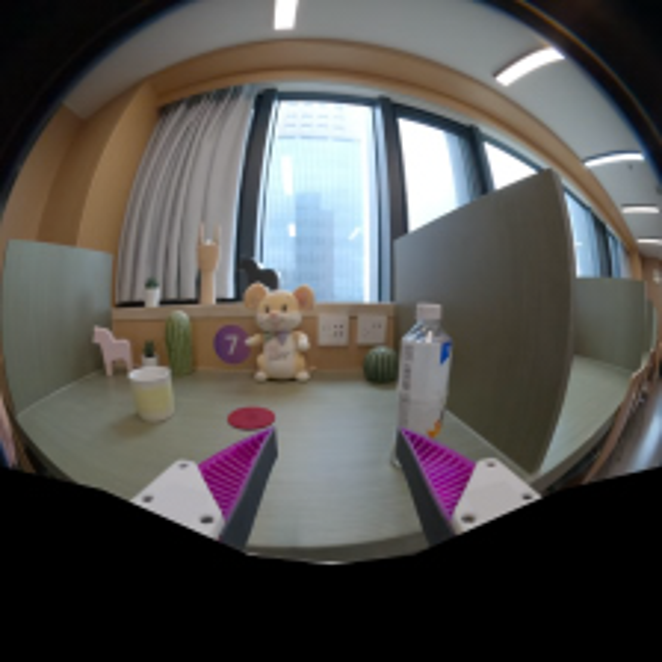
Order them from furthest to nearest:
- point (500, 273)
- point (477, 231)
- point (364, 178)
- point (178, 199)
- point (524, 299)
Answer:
point (364, 178)
point (178, 199)
point (477, 231)
point (500, 273)
point (524, 299)

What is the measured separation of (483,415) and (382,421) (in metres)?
0.184

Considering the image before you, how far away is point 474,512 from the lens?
6.1cm

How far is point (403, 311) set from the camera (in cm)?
71.3

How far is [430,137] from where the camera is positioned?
131.2 cm

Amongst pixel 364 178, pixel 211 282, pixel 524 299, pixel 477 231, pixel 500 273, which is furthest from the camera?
pixel 364 178

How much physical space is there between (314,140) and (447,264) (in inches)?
53.81

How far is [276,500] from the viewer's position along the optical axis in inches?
9.46

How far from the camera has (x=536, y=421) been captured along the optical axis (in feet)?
0.781

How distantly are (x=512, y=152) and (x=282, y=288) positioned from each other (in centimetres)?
220.5

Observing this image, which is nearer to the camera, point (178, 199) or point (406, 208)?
point (178, 199)

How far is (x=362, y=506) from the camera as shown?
0.234 metres

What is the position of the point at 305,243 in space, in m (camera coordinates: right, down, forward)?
(-0.143, -0.476, 1.370)

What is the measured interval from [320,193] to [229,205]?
0.567 metres

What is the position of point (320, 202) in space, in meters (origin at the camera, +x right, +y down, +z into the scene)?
(-0.063, -0.727, 1.349)

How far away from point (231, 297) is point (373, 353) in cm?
70.4

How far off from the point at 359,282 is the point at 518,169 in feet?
5.674

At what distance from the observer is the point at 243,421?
42.5 cm

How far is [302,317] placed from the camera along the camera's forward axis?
74.9cm

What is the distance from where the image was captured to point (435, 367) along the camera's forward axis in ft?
0.890

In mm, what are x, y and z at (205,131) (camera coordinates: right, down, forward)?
(-649, -1019, 891)

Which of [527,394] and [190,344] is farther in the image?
[190,344]

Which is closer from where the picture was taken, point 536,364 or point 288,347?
point 536,364
